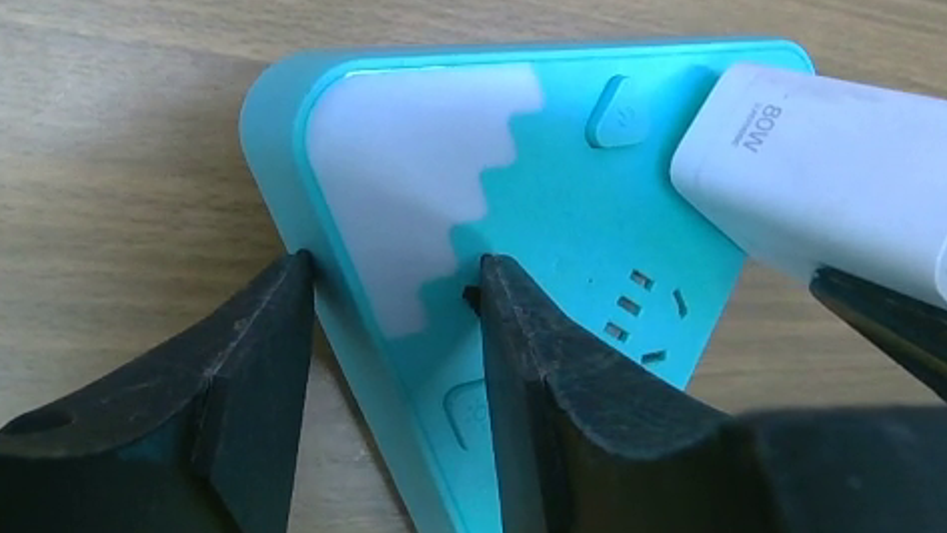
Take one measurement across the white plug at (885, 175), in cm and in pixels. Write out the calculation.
True span ~ 3.1 cm
Endpoints: (858, 275), (907, 95)
Apparent span = sqrt((907 - 858)**2 + (275 - 95)**2) = 187 px
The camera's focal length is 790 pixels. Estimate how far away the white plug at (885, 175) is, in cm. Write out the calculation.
Depth = focal length * true span / apparent span = 790 * 3.1 / 187 = 13.1 cm
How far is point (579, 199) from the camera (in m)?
0.157
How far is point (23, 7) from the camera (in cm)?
16.0
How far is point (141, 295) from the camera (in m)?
0.170
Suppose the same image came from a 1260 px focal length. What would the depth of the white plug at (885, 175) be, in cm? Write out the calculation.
Depth = focal length * true span / apparent span = 1260 * 3.1 / 187 = 20.9 cm
